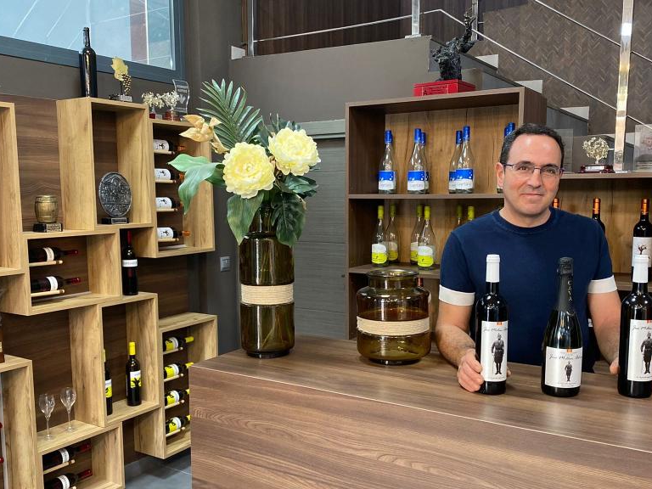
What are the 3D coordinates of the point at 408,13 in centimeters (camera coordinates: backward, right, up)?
(-587, 78, 217)

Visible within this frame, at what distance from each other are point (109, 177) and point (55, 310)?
2.42ft

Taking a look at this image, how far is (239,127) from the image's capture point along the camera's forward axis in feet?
5.29

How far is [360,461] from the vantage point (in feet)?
4.52

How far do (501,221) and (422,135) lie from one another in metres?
1.24

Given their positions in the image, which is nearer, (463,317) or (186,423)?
(463,317)

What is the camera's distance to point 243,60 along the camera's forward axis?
425 cm

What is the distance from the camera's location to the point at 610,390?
1.40 m

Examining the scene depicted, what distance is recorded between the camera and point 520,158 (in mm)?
1790

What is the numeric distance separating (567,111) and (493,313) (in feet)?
11.3

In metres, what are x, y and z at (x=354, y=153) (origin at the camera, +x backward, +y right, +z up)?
(-3.25, 0.15, 0.47)

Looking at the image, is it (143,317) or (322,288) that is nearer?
(143,317)

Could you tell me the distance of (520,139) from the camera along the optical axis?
5.94ft

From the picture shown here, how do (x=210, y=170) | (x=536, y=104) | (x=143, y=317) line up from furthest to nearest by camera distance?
(x=143, y=317), (x=536, y=104), (x=210, y=170)

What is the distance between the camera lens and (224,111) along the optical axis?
1583mm

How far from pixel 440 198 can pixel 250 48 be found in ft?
6.51

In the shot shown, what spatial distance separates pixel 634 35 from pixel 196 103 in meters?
3.50

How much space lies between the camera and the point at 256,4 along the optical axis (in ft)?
14.2

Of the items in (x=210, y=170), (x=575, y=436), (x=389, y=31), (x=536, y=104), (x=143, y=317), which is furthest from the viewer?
(x=389, y=31)

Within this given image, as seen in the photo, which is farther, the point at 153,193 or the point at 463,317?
the point at 153,193

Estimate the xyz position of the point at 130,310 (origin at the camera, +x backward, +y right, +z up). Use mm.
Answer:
(-3537, -1115, -375)

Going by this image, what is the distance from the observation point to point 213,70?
13.6ft

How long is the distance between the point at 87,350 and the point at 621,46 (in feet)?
10.0
